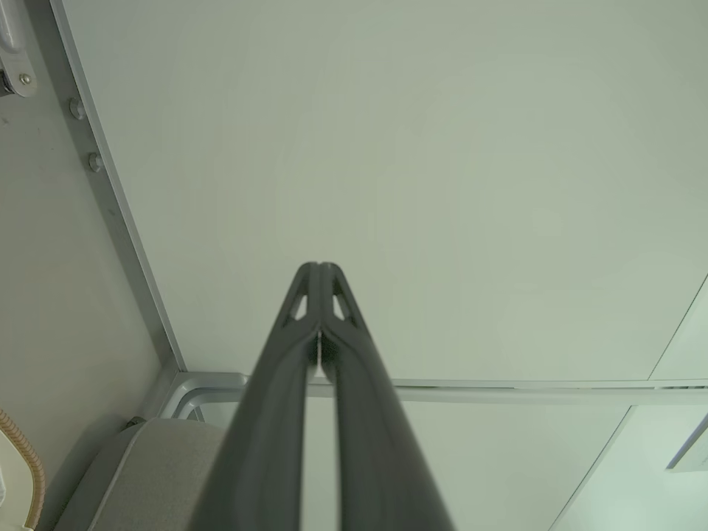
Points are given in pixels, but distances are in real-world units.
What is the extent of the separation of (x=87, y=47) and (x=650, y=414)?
142.5cm

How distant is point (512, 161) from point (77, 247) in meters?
0.779

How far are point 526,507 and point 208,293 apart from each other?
126.6cm

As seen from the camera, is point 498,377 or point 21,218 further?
point 498,377

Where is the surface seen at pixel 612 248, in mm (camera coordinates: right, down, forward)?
(457, -32, 684)

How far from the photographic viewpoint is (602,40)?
50.2 centimetres

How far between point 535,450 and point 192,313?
1.007 m

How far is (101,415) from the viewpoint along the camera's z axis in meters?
0.682

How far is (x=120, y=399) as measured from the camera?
29.27 inches

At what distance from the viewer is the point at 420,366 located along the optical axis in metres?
0.893

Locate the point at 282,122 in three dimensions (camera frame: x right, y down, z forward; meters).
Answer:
(-0.114, -0.234, 0.567)

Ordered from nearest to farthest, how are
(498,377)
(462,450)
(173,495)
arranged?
1. (173,495)
2. (498,377)
3. (462,450)

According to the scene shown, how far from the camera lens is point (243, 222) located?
670mm

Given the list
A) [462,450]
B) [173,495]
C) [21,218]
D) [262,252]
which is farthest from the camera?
[462,450]

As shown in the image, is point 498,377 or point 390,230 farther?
point 498,377

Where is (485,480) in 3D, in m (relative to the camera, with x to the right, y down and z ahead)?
(0.407, 0.667, 1.176)

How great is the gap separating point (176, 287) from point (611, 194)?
834 mm

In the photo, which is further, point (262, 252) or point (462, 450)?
point (462, 450)

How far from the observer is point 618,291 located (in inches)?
29.18

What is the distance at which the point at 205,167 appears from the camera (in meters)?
0.607

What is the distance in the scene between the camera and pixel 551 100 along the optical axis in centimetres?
54.5

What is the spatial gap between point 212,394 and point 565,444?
0.975 metres

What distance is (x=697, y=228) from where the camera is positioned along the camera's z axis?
65.9 centimetres
